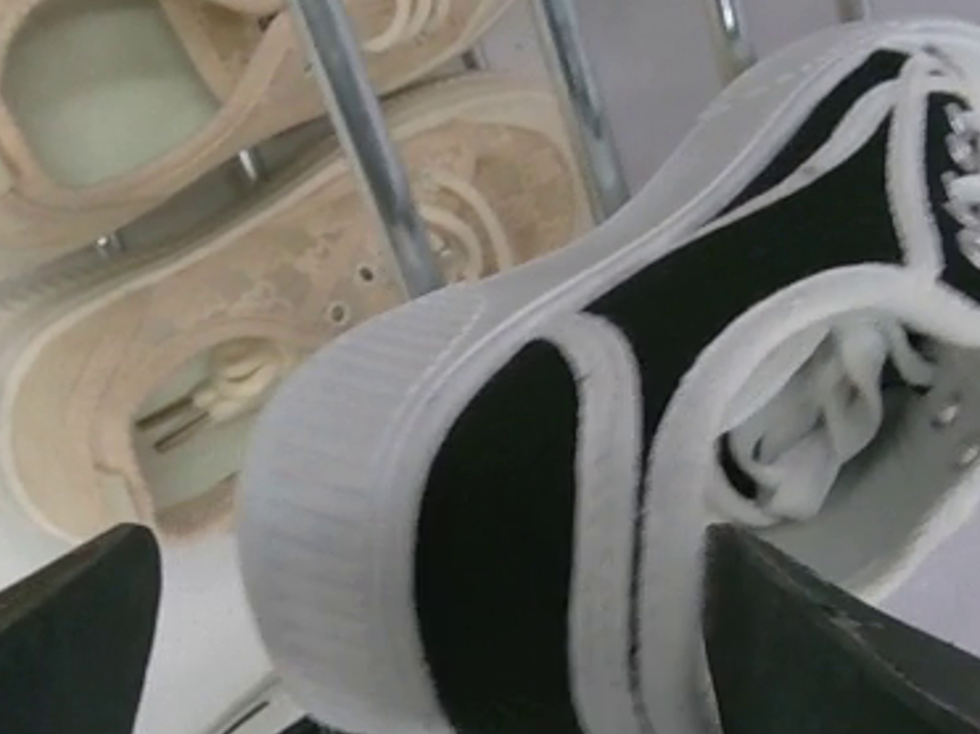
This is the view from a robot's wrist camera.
Input: In standard pixel coordinates, does the black sneaker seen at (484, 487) have a larger x-coordinate than the beige shoe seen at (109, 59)?
Output: yes
Input: Were the wrist camera rolled upside down about its lens axis, would the beige shoe show up to the right or left of the black sneaker?
Output: right
Input: A curtain is raised over the photo from its bottom edge. Which of the black sneaker or the beige shoe gets covered first?
Output: the black sneaker
